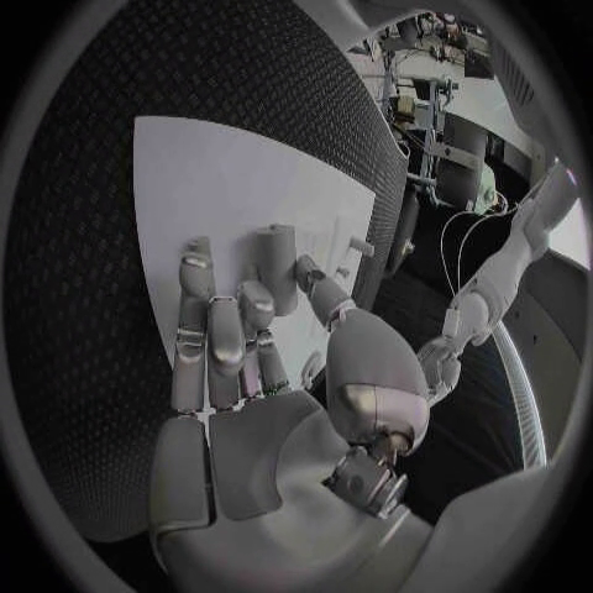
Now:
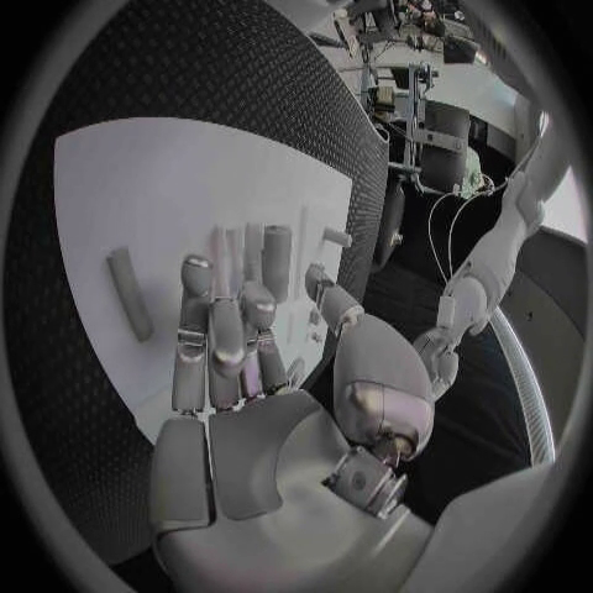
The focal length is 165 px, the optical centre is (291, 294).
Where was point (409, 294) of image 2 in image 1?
[418, 304]
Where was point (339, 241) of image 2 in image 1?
[362, 250]
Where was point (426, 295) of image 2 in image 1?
[435, 306]
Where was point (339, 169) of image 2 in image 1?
[361, 182]
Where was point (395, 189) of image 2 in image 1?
[411, 199]
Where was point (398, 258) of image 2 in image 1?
[409, 268]
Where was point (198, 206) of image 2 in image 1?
[255, 210]
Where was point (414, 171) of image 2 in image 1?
[430, 183]
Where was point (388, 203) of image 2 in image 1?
[403, 212]
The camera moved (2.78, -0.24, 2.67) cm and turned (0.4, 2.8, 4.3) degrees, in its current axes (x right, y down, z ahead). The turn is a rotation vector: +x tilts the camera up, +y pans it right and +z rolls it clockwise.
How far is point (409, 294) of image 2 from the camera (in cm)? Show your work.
In image 1: (418, 304)
Lens distortion: too large to triangulate
Estimated depth ≈ 173.9 cm
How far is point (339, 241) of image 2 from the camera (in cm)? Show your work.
In image 1: (362, 250)
Lens distortion: too large to triangulate
Estimated depth ≈ 22.8 cm
